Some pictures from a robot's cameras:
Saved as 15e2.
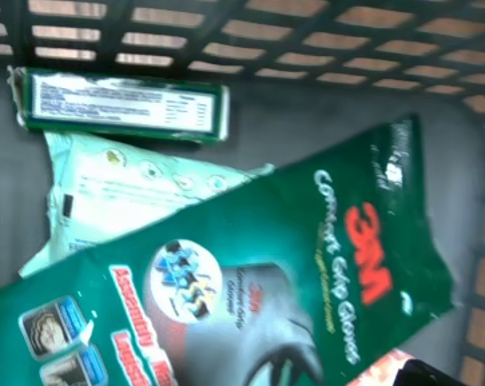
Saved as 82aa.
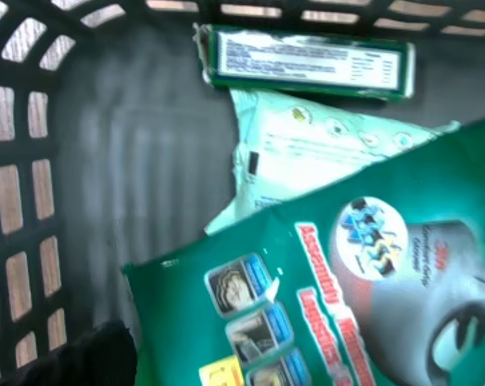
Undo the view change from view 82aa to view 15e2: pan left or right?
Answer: left
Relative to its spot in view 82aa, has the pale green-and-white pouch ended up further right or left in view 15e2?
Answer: left
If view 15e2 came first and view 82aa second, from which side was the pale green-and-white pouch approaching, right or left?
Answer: left
